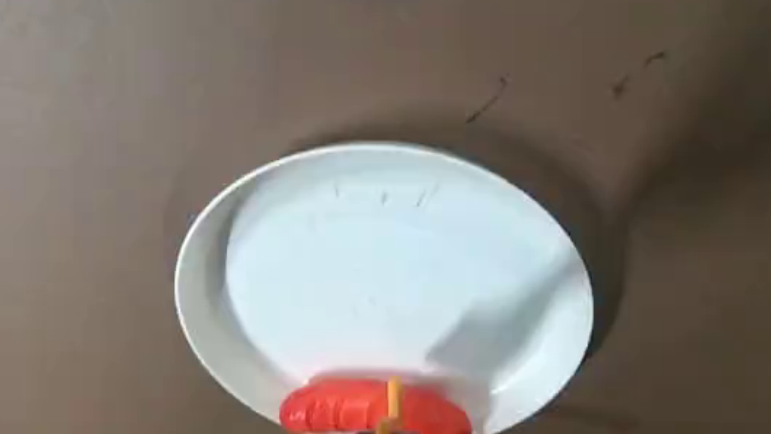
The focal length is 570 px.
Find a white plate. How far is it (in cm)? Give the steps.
Pixel: (352, 255)
Endpoints: (177, 272), (590, 298)
Apparent span = √((590 - 177)² + (298 - 272)²) = 414 px
Physical span ≈ 18.0 cm
Depth = focal length × physical span / apparent span = 570 × 18.0 / 414 = 24.8 cm
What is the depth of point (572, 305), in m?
0.249
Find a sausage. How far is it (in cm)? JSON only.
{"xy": [323, 405], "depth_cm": 25.4}
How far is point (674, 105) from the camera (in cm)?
20.1
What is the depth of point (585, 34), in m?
0.188
